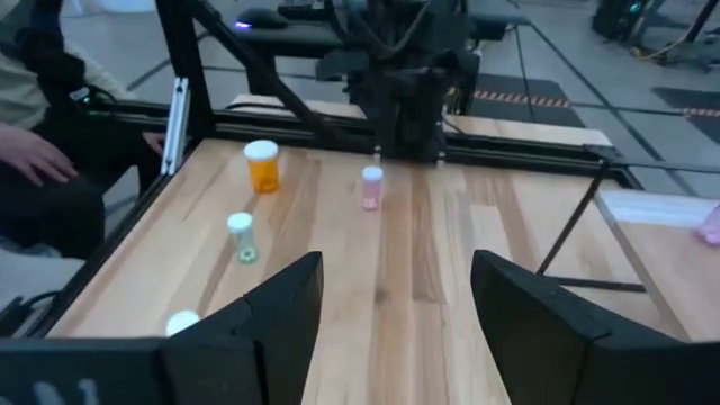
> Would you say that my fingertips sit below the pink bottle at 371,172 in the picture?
yes
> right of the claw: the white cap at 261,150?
no
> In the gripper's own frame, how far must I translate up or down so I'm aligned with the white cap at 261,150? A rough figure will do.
5 cm down
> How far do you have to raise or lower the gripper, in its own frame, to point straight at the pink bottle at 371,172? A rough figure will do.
8 cm down
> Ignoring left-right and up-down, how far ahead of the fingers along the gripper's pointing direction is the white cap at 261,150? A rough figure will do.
41 cm
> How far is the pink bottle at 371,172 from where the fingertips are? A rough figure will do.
39 cm
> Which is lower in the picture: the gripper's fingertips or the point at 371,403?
the point at 371,403
